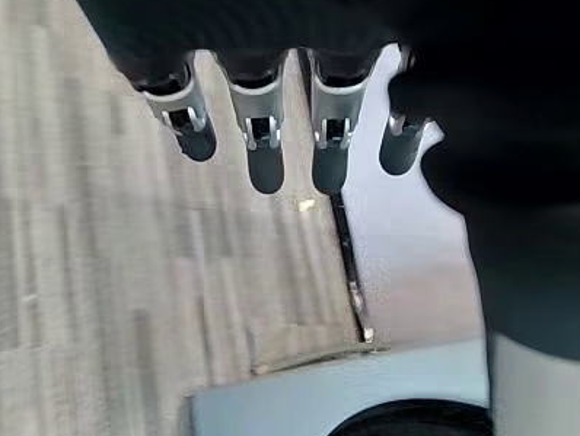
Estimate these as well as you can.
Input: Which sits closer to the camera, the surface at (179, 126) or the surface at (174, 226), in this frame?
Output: the surface at (179, 126)
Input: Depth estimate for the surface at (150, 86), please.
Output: 123 millimeters
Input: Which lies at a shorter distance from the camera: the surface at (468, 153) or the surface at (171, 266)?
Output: the surface at (468, 153)
